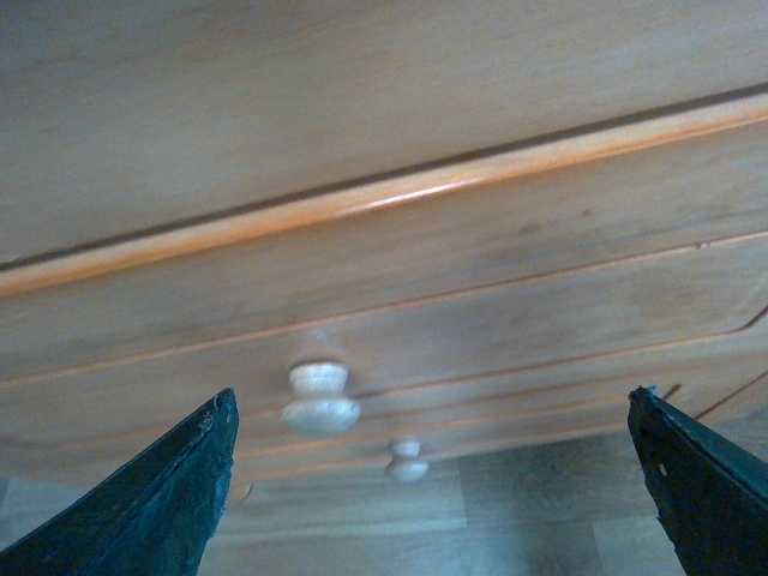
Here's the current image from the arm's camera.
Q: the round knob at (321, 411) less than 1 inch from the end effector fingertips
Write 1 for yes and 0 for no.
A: 0
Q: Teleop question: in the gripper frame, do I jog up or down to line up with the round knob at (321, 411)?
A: down
